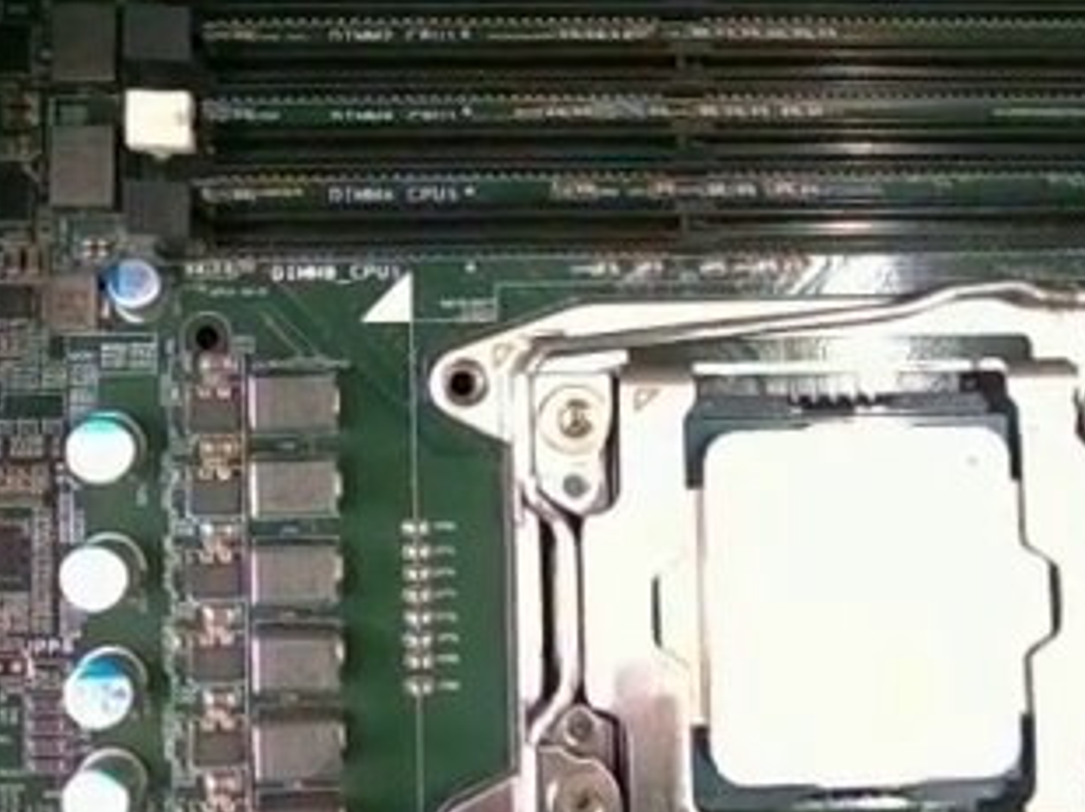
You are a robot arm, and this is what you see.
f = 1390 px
The cover @ 589,596 is where the cpu has to end up. Which way does it move, left or right?
1. right
2. left
-> 2
Is the cpu under 9.9 centimeters wide?
1. Yes
2. No
-> 1
